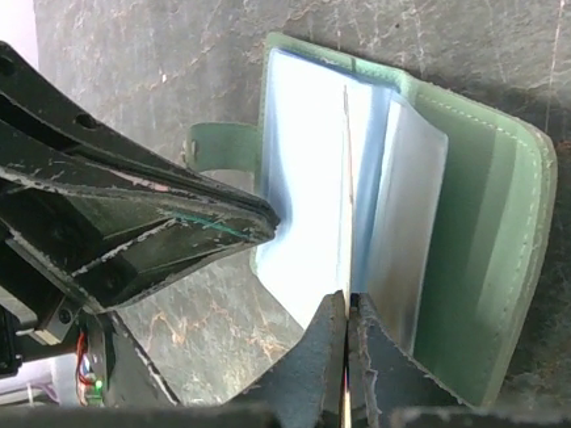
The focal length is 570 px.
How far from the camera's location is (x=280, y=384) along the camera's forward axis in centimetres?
8.6

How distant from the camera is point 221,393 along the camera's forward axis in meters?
0.321

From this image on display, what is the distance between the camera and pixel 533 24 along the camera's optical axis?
0.419ft

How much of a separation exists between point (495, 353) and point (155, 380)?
0.348 metres

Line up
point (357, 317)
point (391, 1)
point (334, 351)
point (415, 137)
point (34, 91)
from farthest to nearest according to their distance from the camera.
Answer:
point (34, 91)
point (391, 1)
point (415, 137)
point (357, 317)
point (334, 351)

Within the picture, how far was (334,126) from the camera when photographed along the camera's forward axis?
0.182m

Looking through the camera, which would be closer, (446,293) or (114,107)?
(446,293)

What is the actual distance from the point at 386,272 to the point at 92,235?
0.126 m

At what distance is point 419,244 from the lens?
0.150 m

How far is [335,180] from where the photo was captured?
182 millimetres

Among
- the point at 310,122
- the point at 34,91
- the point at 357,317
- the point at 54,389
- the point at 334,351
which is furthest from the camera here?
the point at 54,389

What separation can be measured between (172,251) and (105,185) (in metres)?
0.038

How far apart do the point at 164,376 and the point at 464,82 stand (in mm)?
332

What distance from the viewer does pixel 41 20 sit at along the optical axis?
69.0cm

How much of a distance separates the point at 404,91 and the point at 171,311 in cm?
27.1

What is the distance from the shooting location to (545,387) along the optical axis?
132 millimetres

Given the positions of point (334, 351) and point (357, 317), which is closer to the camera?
point (334, 351)

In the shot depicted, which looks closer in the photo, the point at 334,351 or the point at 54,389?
the point at 334,351

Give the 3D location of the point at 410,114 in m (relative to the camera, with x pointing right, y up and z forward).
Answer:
(0.033, 0.026, 0.148)

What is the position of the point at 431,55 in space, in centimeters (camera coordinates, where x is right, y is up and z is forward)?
(4.1, 4.4, 15.7)

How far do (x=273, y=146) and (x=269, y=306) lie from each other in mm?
77

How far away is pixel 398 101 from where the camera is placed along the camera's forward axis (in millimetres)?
152

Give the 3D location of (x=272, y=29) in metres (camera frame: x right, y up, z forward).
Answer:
(-0.004, 0.074, 0.234)
